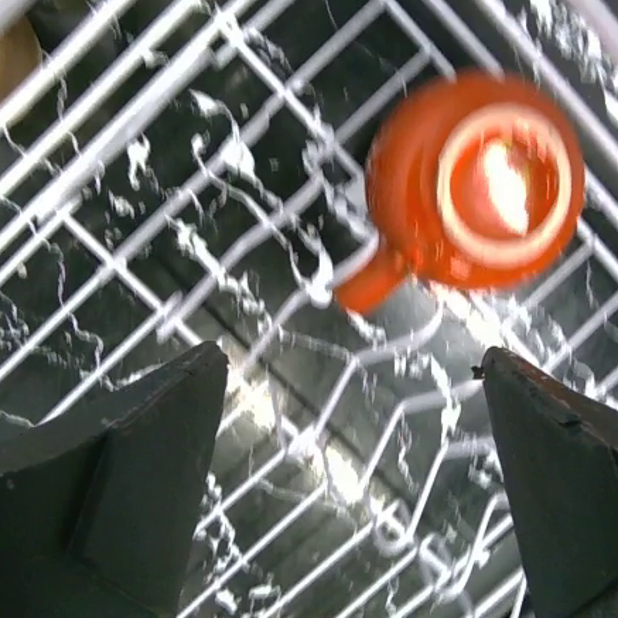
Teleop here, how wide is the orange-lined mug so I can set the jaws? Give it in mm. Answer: 77 mm
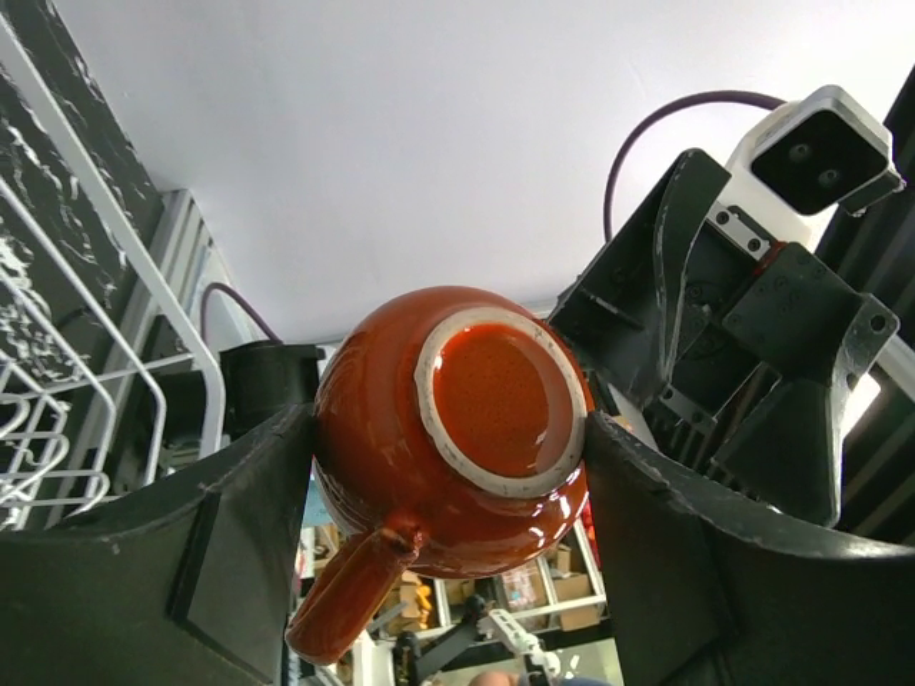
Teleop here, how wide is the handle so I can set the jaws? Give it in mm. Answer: 14 mm
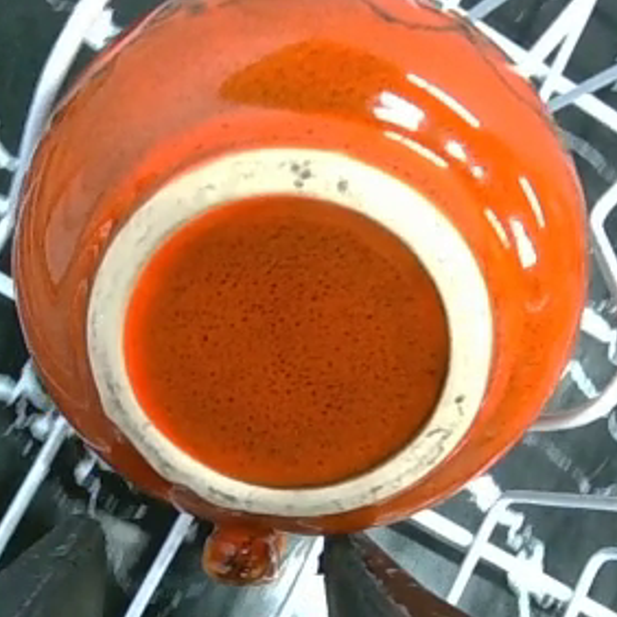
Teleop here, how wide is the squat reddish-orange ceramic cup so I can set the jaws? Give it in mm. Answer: 73 mm
